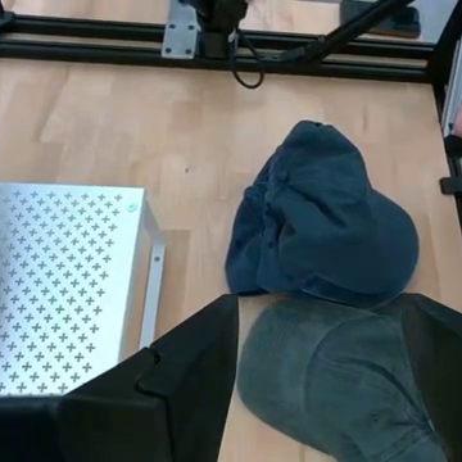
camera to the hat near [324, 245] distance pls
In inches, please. Around 17 inches.
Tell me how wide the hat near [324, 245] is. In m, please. It's about 0.22 meters across.
